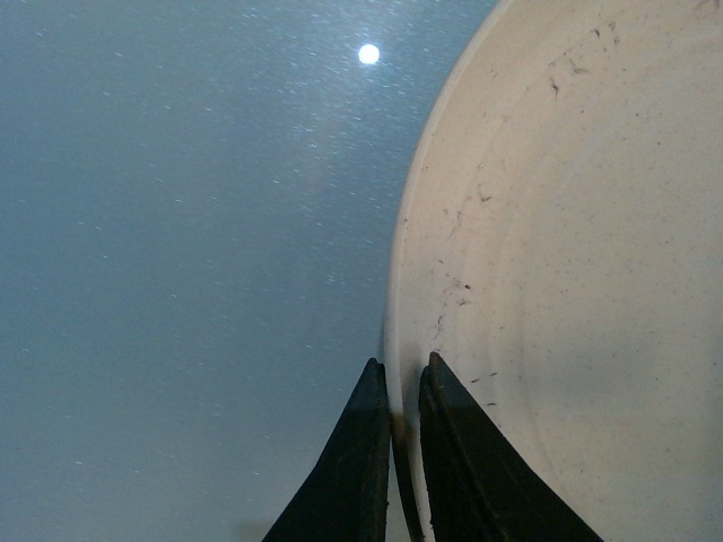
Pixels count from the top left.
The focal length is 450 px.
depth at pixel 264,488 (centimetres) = 12.7
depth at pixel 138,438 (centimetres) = 12.8
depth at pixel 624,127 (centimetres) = 11.4
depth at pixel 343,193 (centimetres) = 12.5
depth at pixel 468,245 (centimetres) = 10.8
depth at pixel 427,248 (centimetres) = 10.5
